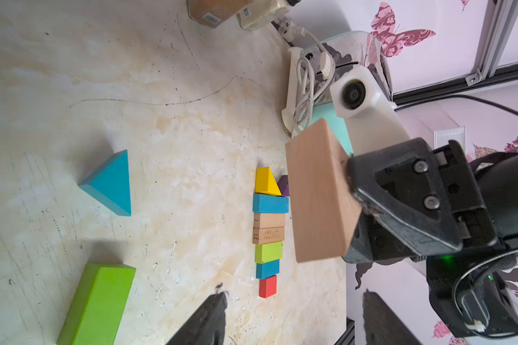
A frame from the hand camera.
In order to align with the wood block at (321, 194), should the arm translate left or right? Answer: right
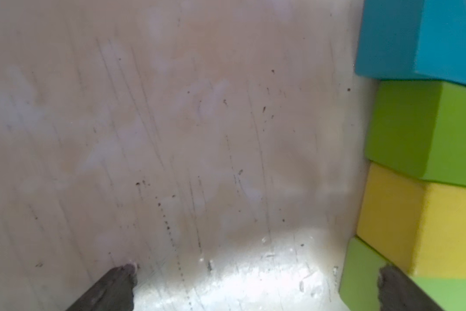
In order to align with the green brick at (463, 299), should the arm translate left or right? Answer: right
